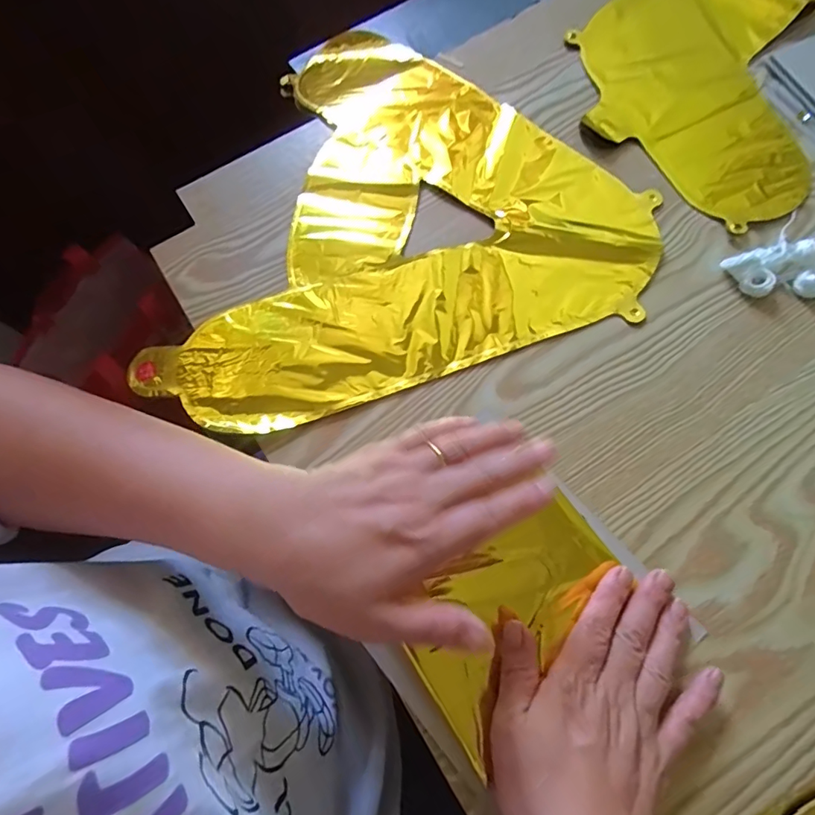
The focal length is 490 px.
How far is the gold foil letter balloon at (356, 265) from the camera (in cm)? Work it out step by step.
Edges: (427, 56), (222, 433)
Physical size: about 33.7 cm
Size in pixels = sqrt((427 - 222)^2 + (433 - 56)^2) = 429 px
Distance = focal length * physical size / size in pixels = 490 * 33.7 / 429 = 38.5 cm
